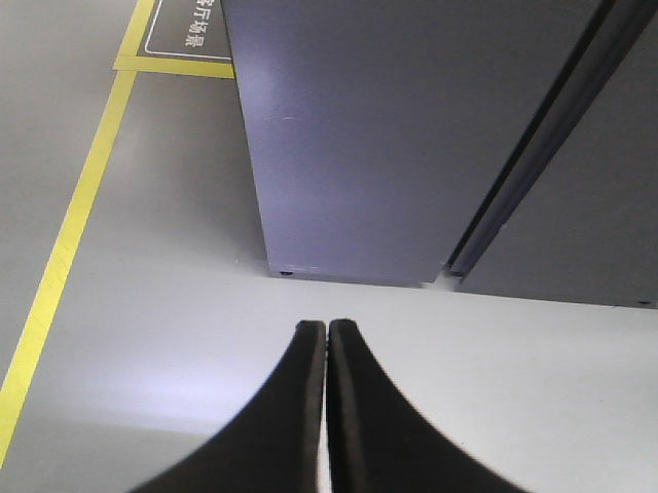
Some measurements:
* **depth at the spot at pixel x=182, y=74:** 145cm.
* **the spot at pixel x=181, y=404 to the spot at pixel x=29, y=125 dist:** 89cm.
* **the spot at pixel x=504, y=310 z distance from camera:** 112cm.
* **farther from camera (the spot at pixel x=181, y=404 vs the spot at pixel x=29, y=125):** The spot at pixel x=29, y=125.
